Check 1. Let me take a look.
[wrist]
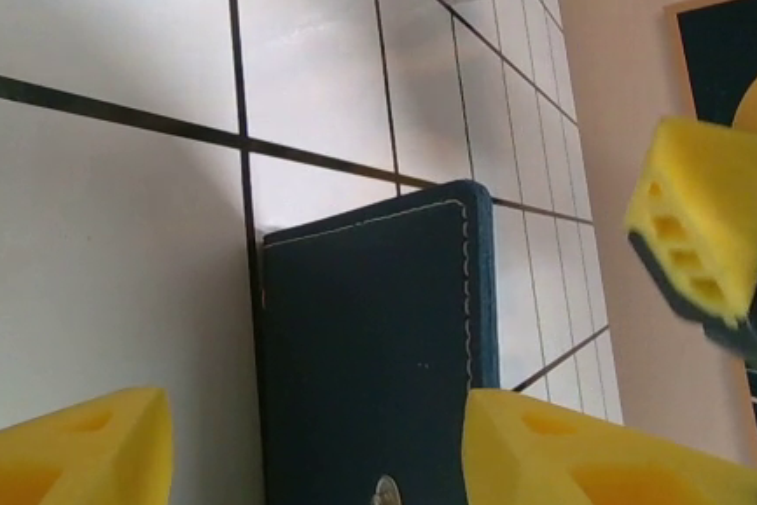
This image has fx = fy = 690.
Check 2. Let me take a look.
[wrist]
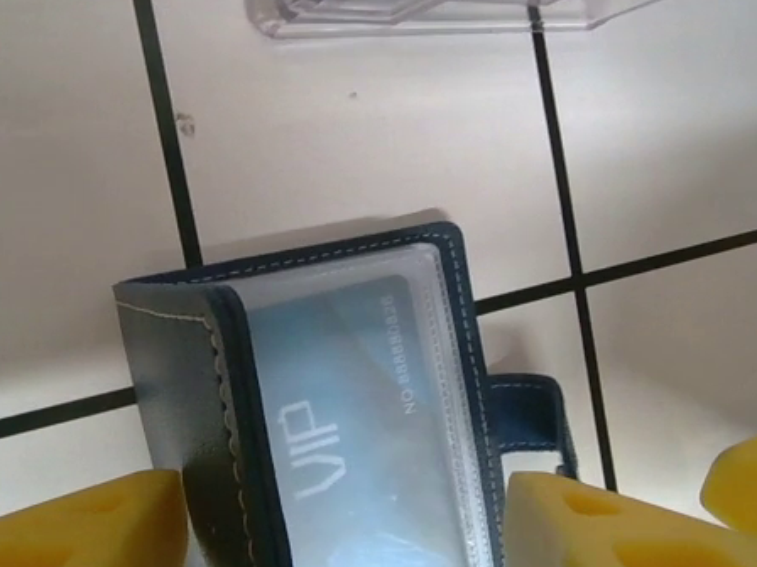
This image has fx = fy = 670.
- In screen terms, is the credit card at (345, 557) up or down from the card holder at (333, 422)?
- down
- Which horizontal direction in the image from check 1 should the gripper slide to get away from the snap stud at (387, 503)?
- left
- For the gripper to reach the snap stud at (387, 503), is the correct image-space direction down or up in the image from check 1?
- down
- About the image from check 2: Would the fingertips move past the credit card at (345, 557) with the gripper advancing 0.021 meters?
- nope
